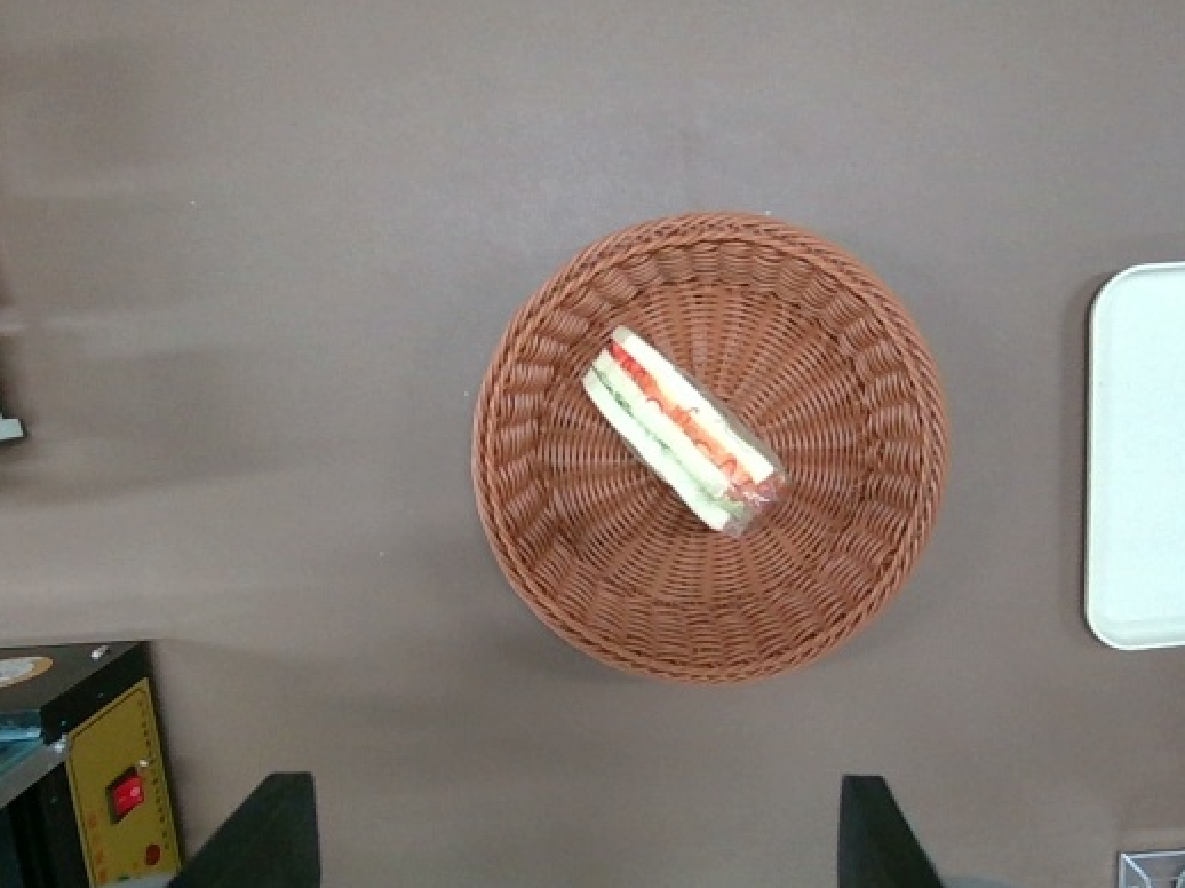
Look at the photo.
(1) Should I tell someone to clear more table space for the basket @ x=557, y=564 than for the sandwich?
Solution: Yes
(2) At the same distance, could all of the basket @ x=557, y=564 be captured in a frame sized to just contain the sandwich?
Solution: No
